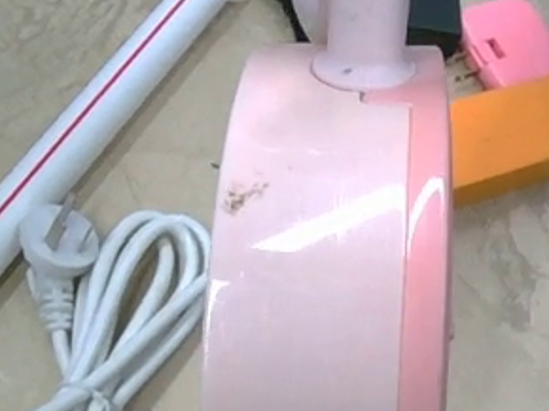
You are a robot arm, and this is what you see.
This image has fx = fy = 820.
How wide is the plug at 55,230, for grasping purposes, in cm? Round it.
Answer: That'd be about 3 centimeters.
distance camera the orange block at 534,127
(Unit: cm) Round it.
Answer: Somewhere near 45 centimeters.
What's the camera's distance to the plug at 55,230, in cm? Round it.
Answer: The depth is 35 centimeters.
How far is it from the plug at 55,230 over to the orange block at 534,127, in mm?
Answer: They're about 253 millimeters apart.
